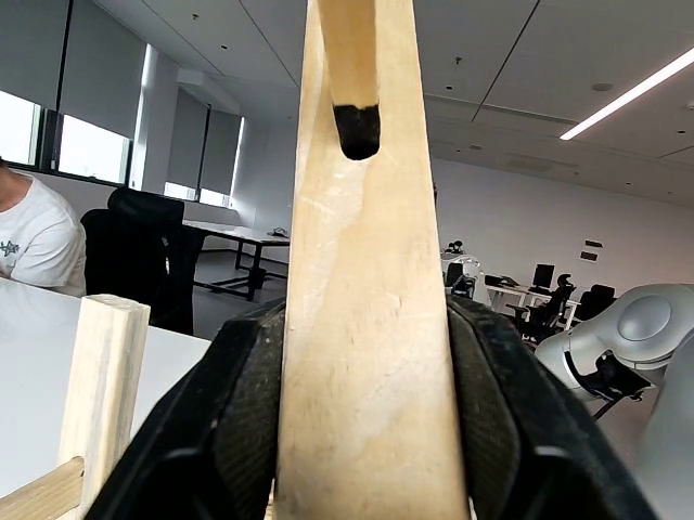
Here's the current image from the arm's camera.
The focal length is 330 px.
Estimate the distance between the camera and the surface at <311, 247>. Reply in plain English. Somewhere near 3.2 in.
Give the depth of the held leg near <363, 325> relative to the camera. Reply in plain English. Approximately 3.0 in.
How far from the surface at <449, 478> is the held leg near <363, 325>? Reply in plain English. I'd say 1.4 in.
